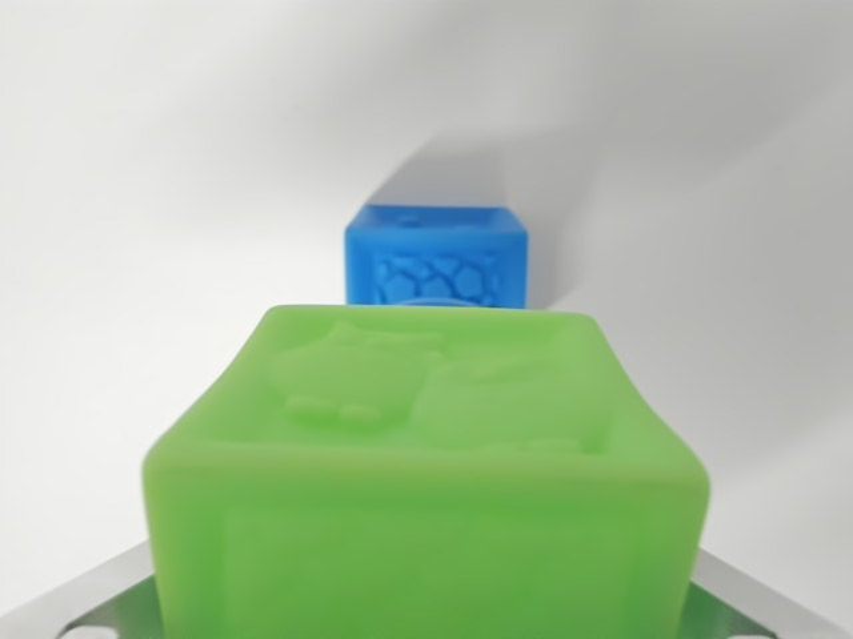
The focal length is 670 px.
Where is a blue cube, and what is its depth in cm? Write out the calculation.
Position in the image: (439, 260)
Edges: (345, 255), (526, 257)
Apparent size = sqrt((526 - 345)**2 + (257 - 255)**2) = 181 px
Actual size ~ 5.3 cm
Distance = focal length * actual size / apparent size = 670 * 5.3 / 181 = 19.6 cm
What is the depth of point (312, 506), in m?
0.07
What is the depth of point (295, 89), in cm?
23.3
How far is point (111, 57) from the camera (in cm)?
23.0
